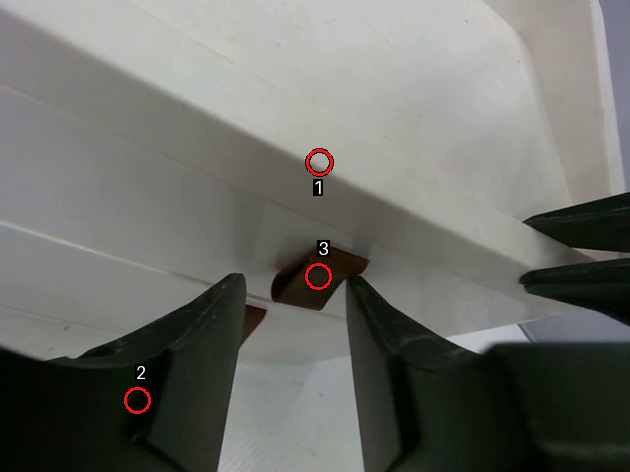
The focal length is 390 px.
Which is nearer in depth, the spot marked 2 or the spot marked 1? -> The spot marked 2
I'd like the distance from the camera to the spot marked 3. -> 136 mm
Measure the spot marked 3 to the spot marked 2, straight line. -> 82 mm
